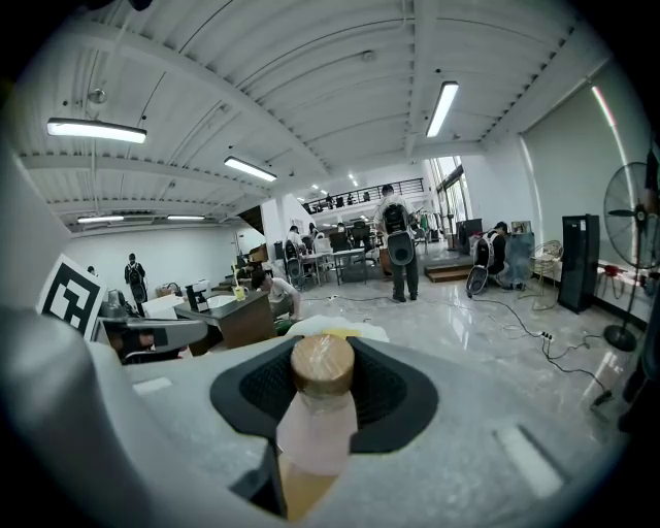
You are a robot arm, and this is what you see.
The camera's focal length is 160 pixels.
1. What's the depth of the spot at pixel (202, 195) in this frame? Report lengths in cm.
329.9cm
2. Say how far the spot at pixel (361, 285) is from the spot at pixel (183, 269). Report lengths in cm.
551.7cm
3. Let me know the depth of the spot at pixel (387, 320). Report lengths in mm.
1774mm
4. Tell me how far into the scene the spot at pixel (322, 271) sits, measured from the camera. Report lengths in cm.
421.1cm
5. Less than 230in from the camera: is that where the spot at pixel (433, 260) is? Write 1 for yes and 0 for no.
1
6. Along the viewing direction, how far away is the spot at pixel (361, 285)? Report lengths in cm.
331.3cm
